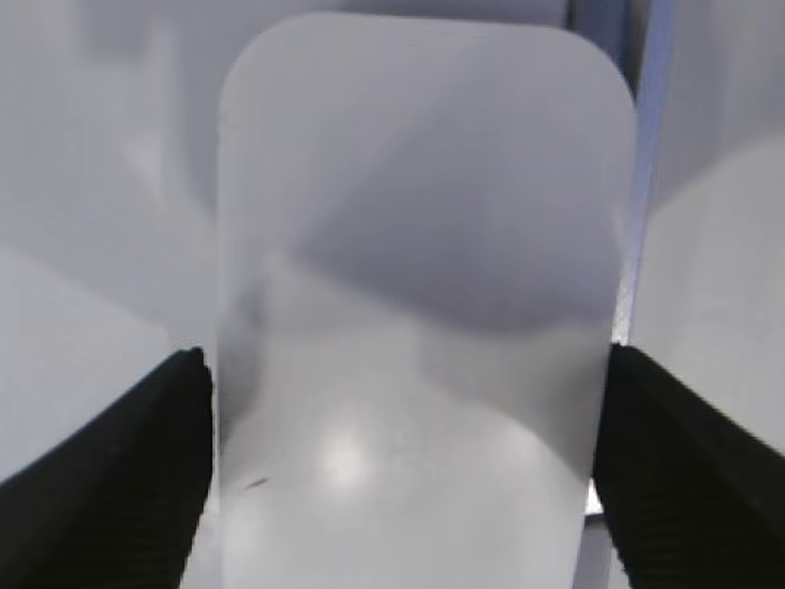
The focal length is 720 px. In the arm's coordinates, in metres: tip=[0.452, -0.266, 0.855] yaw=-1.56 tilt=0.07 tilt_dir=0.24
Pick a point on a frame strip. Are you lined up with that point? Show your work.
Frame strip: pixel (615, 6)
Where the gripper would land: (399, 392)
Offset right in the picture ≈ 0.038 m
Offset up in the picture ≈ 0.061 m
Picture right, in the arm's axes = (cos(yaw), sin(yaw)) = (cos(-1.56), sin(-1.56)) = (0.011, -1.000)
Picture up, in the arm's axes = (-sin(yaw), cos(yaw)) = (1.000, 0.011)
Move = offset right × picture right + offset up × picture up = 0.038 × (0.011, -1.000) + 0.061 × (1.000, 0.011) = (0.061, -0.037) m
Goal = tip + move = (0.452, -0.266) + (0.061, -0.037) = (0.513, -0.303) m
Distance to move = √(0.061² + (-0.037)²) = 0.071 m
Lined up (within 0.02 m)? 0.071 ≥ 0.02, so no
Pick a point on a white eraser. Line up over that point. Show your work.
White eraser: pixel (418, 282)
Where the gripper would land: (399, 392)
Offset right in the picture ≈ 0.002 m
Offset up in the picture ≈ 0.024 m
Picture right, in the arm's axes = (cos(yaw), sin(yaw)) = (cos(-1.56), sin(-1.56)) = (0.011, -1.000)
Picture up, in the arm's axes = (-sin(yaw), cos(yaw)) = (1.000, 0.011)
Move = offset right × picture right + offset up × picture up = 0.002 × (0.011, -1.000) + 0.024 × (1.000, 0.011) = (0.024, -0.002) m
Goal = tip + move = (0.452, -0.266) + (0.024, -0.002) = (0.476, -0.268) m
Distance to move = √(0.024² + (-0.002)²) = 0.024 m
Already lined up (within 0.02 m)? 0.024 ≥ 0.02, so no
